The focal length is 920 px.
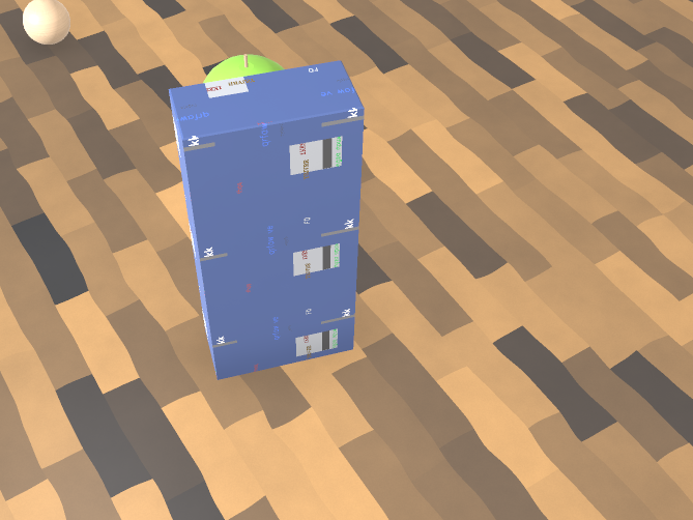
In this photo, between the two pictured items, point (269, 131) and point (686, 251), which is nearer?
point (269, 131)

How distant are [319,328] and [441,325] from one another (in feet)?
0.293

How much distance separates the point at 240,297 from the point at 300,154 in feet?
0.347

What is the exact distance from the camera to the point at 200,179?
44.7 cm

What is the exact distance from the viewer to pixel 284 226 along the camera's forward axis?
0.488m

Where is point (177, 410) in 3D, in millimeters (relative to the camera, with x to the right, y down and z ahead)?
(-103, 92, 558)

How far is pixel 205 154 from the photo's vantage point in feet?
1.432

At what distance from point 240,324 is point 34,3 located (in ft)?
1.325

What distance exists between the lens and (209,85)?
452 mm

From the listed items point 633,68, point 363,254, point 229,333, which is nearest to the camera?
point 229,333

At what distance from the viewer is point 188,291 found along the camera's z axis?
620 mm

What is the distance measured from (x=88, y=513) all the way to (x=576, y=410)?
293 millimetres

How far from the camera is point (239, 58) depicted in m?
0.682

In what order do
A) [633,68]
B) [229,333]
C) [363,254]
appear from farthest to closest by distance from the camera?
[633,68] > [363,254] > [229,333]

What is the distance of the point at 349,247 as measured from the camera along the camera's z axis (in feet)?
1.692

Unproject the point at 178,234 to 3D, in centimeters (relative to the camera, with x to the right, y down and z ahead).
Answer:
(-12.0, -1.8, 65.5)

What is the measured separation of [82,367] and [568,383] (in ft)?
1.000

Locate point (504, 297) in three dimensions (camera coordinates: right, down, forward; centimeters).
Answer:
(10.6, 2.5, 62.3)

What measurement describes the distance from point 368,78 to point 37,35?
28.4 centimetres

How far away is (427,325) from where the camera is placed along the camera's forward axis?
60.6 centimetres

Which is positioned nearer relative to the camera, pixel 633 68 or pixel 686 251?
pixel 686 251

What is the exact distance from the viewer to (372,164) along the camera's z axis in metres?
0.709
